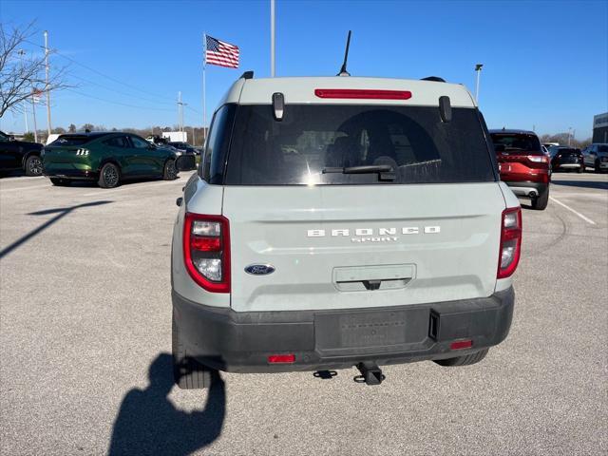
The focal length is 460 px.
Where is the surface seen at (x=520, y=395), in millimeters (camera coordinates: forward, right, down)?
(2984, 1388, 1077)

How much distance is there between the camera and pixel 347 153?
8.39 ft

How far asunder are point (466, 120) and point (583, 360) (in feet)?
6.94

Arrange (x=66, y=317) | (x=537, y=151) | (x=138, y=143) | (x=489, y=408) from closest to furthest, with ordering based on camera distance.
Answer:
(x=489, y=408)
(x=66, y=317)
(x=537, y=151)
(x=138, y=143)

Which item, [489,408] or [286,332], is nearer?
[286,332]

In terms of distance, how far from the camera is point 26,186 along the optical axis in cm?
1462

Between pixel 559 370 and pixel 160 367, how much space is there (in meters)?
2.85

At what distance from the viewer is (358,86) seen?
8.63 feet

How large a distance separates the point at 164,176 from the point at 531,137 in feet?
39.7

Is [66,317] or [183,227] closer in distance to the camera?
[183,227]

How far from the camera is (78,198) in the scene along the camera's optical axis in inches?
473

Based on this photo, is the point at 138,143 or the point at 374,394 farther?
the point at 138,143

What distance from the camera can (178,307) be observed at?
2617 mm

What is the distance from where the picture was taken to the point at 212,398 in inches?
115

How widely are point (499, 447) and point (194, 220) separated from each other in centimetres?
201

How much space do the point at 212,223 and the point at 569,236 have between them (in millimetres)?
7934

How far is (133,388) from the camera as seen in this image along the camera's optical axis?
3.05 m

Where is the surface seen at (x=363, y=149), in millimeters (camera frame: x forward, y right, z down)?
(2584, 330, -436)

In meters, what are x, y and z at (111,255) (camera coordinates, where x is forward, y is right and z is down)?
(6.50, -2.69, 0.38)

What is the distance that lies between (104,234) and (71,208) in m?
3.10

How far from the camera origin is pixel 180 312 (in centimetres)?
258

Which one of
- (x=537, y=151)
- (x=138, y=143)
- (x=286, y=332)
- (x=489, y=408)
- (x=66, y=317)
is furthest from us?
(x=138, y=143)

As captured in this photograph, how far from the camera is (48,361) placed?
11.1 feet
